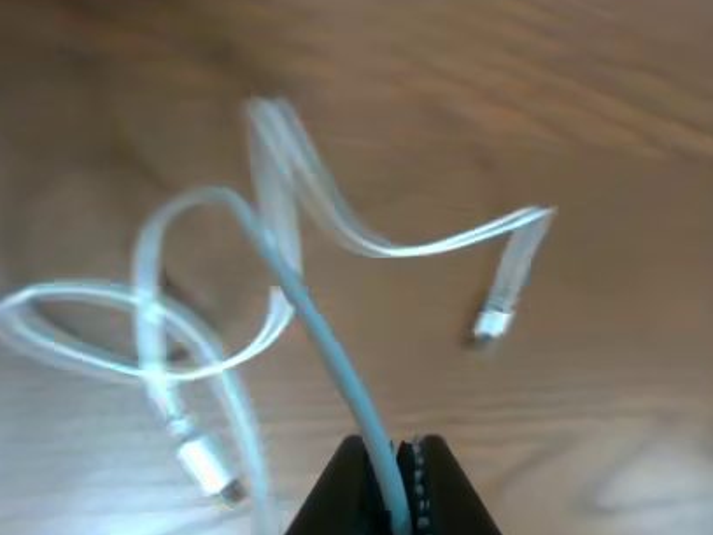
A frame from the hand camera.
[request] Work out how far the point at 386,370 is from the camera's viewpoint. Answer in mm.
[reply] 281 millimeters
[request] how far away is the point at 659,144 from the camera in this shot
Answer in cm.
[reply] 35.9 centimeters
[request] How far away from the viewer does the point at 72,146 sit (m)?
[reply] 0.214 meters
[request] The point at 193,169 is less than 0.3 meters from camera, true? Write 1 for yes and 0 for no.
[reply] 1
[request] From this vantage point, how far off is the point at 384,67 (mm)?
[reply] 267 millimeters
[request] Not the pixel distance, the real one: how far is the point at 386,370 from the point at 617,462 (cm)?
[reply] 19.6 centimeters
